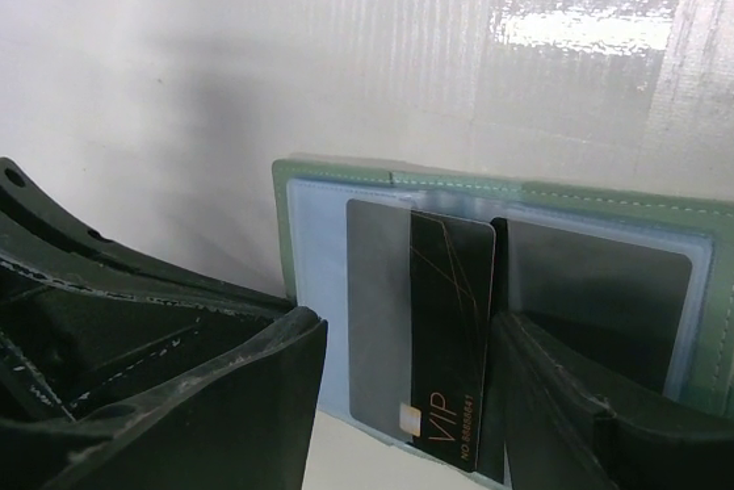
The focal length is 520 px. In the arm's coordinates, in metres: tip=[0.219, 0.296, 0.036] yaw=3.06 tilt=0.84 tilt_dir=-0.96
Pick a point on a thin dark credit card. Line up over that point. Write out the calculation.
Thin dark credit card: pixel (453, 250)
Going straight down, the gripper lands at: (437, 305)
Gap right in the picture: about 0.004 m
Gap up in the picture: about 0.019 m
Picture right, in the arm's axes = (cos(yaw), sin(yaw)) = (cos(3.06), sin(3.06)) = (-0.997, 0.082)
Picture up, in the arm's axes = (-sin(yaw), cos(yaw)) = (-0.082, -0.997)
Move = gap right * picture right + gap up * picture up = 0.004 * (-0.997, 0.082) + 0.019 * (-0.082, -0.997) = (-0.006, -0.019) m
New position = tip + move = (0.219, 0.296) + (-0.006, -0.019) = (0.213, 0.277) m
Distance to move = sqrt((-0.006)^2 + (-0.019)^2) = 0.01992 m
Lined up before the move (within 0.02 m)? 0.01992 < 0.02, so yes
